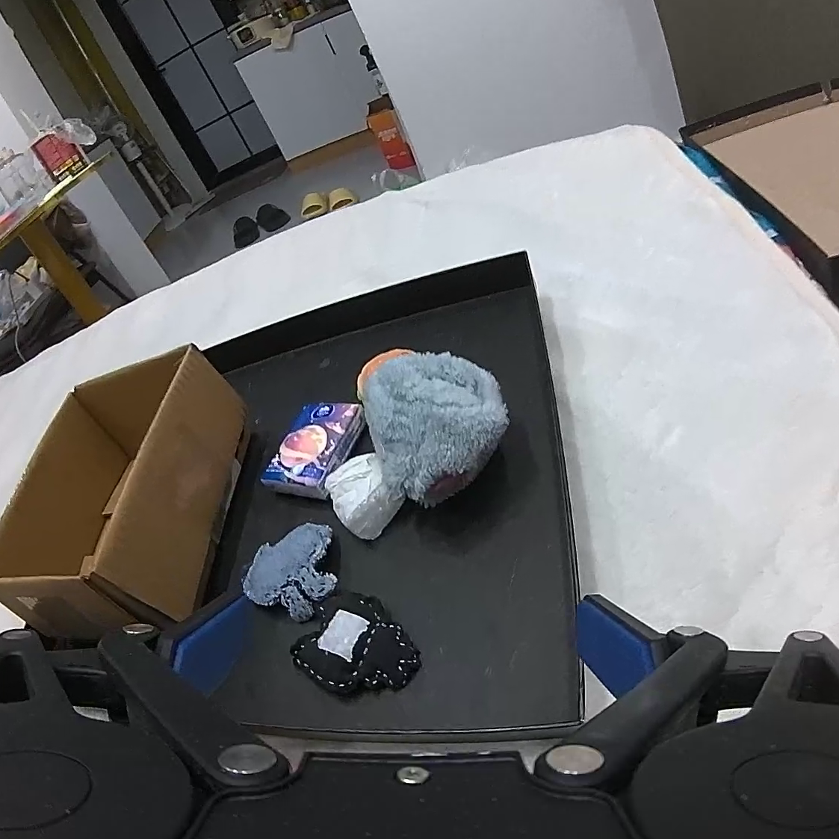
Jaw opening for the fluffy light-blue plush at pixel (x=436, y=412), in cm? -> 7.7 centimeters.
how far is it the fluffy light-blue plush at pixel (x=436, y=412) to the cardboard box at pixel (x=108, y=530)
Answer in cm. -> 20.1 centimeters.
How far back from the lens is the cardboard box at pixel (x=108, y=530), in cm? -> 28.9 centimeters.
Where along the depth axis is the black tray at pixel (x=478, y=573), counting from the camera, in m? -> 0.306 meters.
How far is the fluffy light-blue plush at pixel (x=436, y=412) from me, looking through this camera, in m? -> 0.302 meters.
